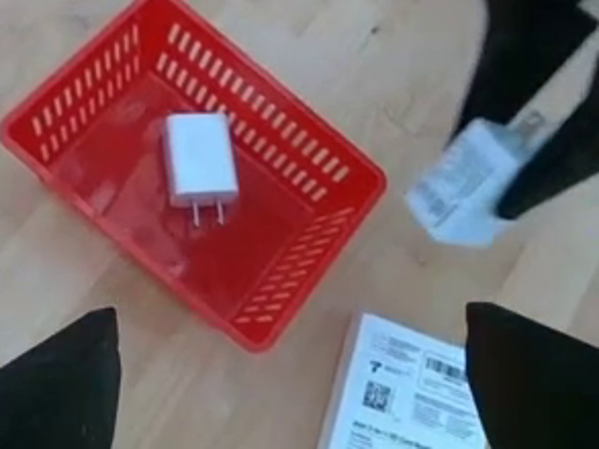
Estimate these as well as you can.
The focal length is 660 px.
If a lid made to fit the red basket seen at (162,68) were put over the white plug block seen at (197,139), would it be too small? no
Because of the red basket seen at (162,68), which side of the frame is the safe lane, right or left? right
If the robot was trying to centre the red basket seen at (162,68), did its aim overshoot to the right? yes
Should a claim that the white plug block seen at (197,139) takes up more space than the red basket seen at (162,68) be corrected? yes
